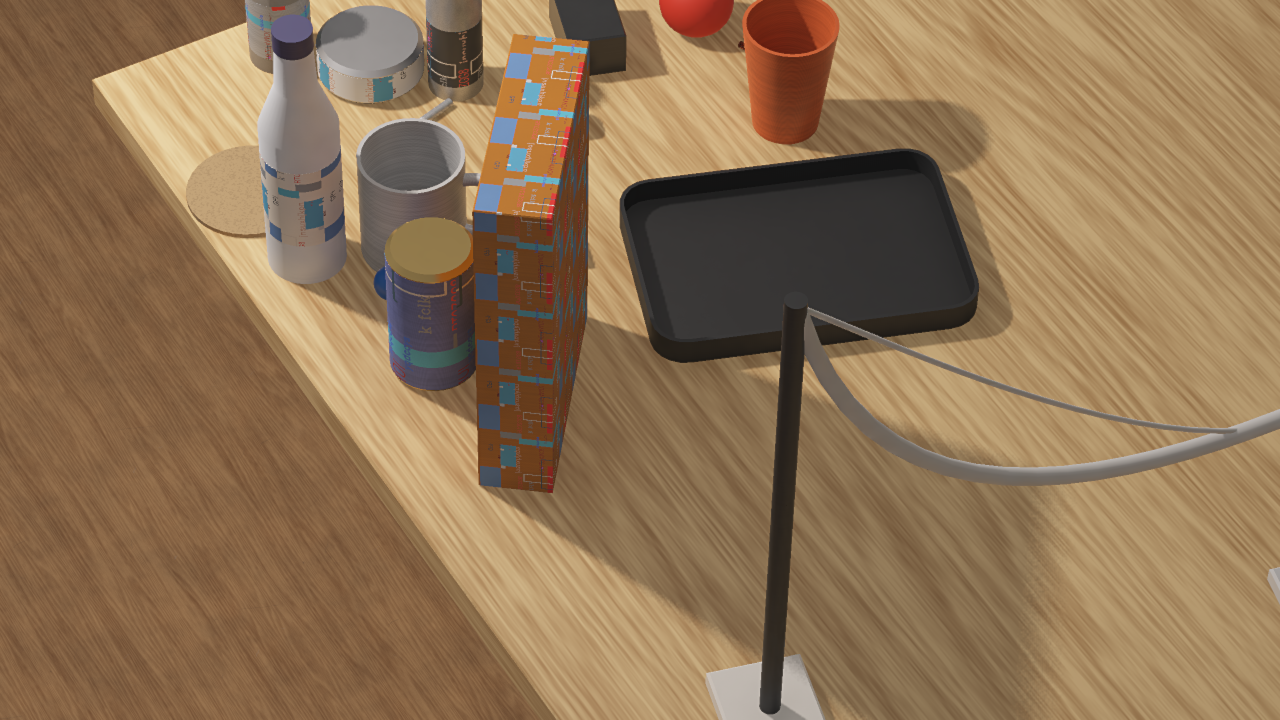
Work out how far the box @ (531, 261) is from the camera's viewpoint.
259 cm
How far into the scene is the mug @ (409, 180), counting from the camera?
293 cm
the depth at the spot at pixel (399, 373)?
282 cm
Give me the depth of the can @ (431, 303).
275 cm
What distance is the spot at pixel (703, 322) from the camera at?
287 cm
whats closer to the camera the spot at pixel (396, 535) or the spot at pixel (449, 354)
the spot at pixel (449, 354)
